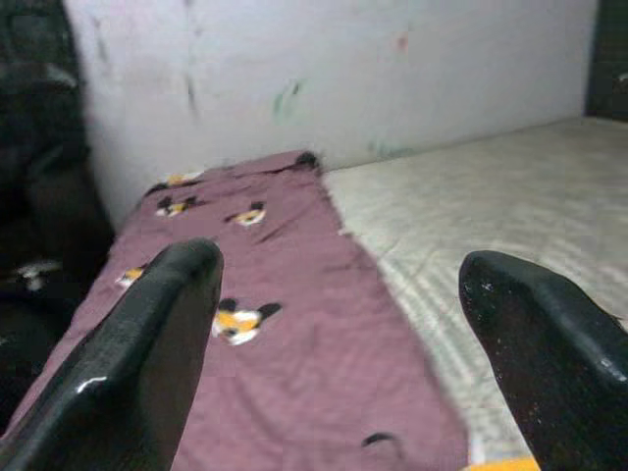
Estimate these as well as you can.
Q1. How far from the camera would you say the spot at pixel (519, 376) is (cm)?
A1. 7.8 cm.

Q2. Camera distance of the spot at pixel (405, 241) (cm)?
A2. 89.2 cm.

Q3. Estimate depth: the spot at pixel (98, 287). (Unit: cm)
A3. 88.4 cm.

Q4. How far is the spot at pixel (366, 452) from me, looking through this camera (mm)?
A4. 432 mm.

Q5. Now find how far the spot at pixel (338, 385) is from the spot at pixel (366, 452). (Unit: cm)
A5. 10.8 cm.

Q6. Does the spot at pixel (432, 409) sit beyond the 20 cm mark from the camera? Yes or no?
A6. Yes.

